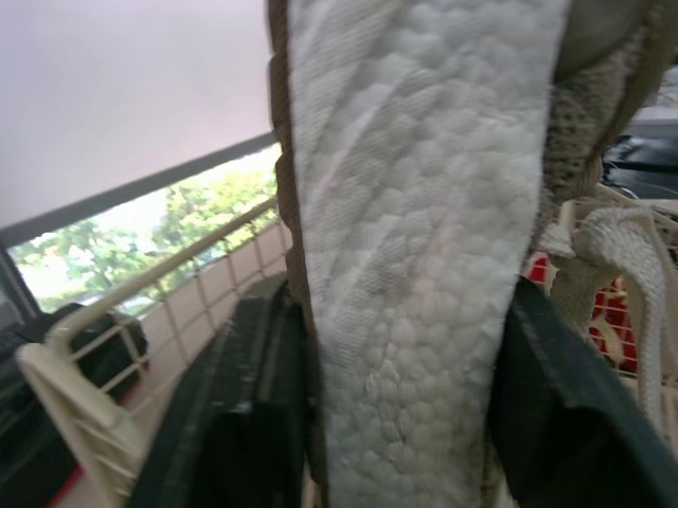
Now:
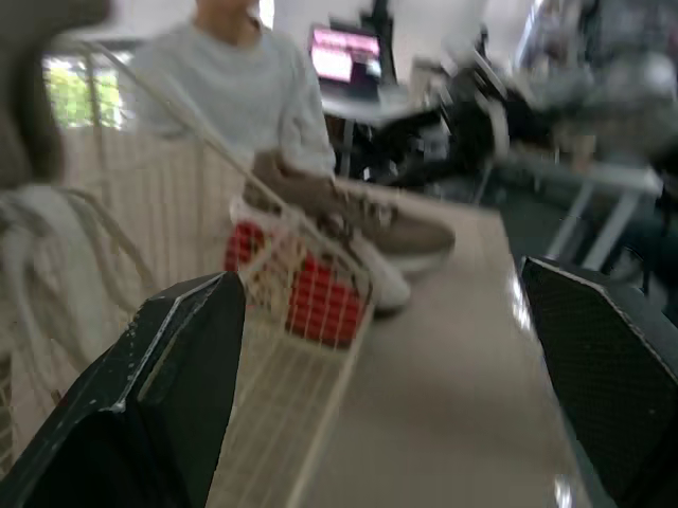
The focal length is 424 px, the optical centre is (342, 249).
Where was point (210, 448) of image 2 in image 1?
on the gripper
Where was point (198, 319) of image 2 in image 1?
on the gripper
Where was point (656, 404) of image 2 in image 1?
on the gripper
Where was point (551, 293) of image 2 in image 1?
on the gripper
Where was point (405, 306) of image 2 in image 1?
out of view
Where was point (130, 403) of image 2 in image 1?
on the gripper
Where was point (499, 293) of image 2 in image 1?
out of view
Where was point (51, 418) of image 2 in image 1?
on the gripper
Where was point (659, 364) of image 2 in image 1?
on the gripper
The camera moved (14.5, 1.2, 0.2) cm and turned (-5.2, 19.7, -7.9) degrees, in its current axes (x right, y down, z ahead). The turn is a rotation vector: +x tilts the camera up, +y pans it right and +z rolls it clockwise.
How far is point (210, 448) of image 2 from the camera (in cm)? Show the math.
Same point in image 1: it moves with the camera, so can't triangulate
Estimated depth ~ 7.2 cm
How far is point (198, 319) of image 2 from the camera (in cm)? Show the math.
Same point in image 1: it moves with the camera, so can't triangulate
Estimated depth ~ 7.1 cm
